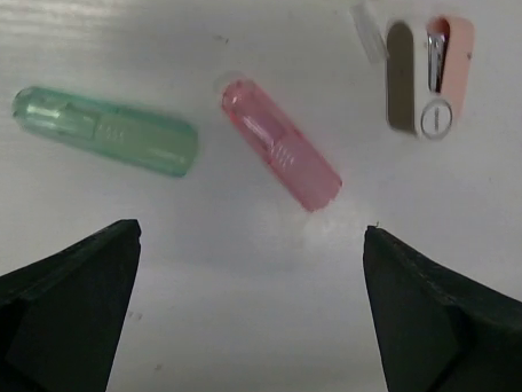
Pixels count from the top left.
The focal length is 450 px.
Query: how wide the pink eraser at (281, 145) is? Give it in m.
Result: 0.025 m
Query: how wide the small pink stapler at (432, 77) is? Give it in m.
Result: 0.042 m
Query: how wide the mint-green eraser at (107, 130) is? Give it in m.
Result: 0.025 m
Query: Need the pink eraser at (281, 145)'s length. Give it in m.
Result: 0.086 m
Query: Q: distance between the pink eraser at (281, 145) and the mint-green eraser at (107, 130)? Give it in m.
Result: 0.087 m
